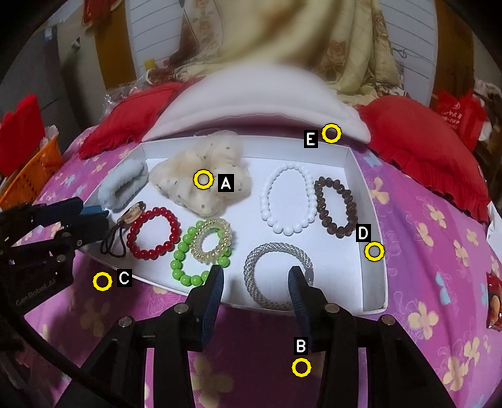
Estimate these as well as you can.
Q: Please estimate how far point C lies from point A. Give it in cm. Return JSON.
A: {"answer_cm": 15.8}
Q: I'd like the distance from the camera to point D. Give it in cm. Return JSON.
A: {"answer_cm": 13.6}
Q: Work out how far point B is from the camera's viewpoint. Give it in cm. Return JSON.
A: {"answer_cm": 10.5}
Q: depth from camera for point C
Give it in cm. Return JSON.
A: {"answer_cm": 15.2}
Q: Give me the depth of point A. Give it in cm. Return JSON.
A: {"answer_cm": 19.0}
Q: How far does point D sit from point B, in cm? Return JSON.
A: {"answer_cm": 10.6}
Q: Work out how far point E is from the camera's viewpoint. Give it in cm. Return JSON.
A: {"answer_cm": 29.3}
